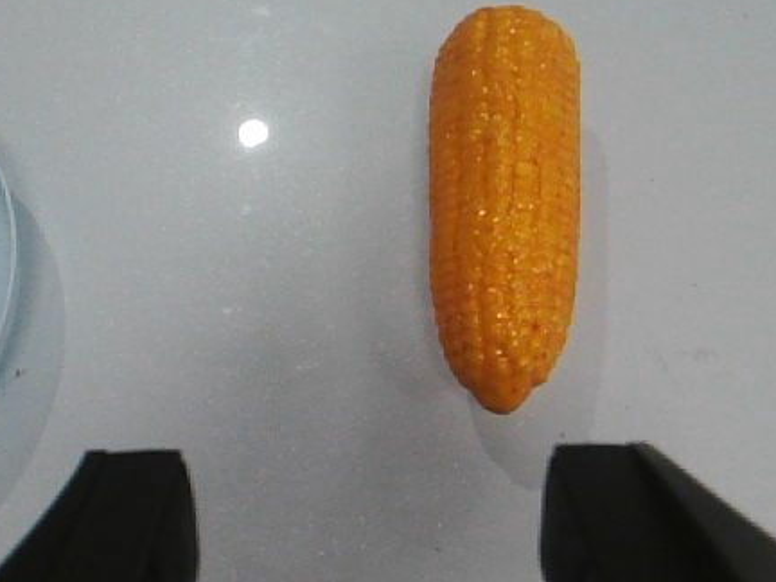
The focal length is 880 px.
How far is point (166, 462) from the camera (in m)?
0.11
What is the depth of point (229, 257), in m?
0.32
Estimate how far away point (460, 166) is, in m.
0.28
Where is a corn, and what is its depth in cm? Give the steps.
Location: (505, 81)
Opposite edges: (504, 8), (504, 412)
Size in the image = 412 - 8 = 404 px
Physical size ~ 13.0 cm
Distance from the camera = focal length * physical size / size in the image = 880 * 13.0 / 404 = 28.3 cm
